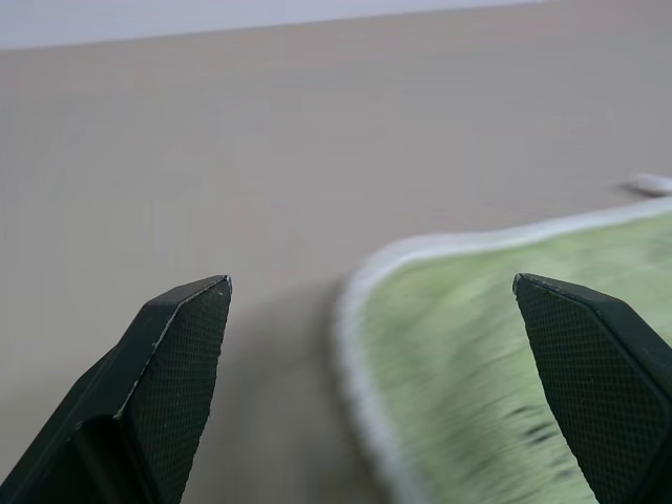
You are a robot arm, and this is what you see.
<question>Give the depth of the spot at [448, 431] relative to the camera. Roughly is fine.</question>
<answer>Looks like 0.14 m.</answer>
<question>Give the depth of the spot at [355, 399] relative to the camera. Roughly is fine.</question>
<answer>Looks like 0.15 m.</answer>
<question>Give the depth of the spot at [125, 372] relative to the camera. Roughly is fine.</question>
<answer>Looks like 0.06 m.</answer>
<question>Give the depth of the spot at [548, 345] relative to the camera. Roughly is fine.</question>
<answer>Looks like 0.09 m.</answer>
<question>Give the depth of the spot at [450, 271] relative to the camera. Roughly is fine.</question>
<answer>Looks like 0.20 m.</answer>
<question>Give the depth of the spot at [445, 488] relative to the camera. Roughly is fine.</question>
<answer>Looks like 0.13 m.</answer>
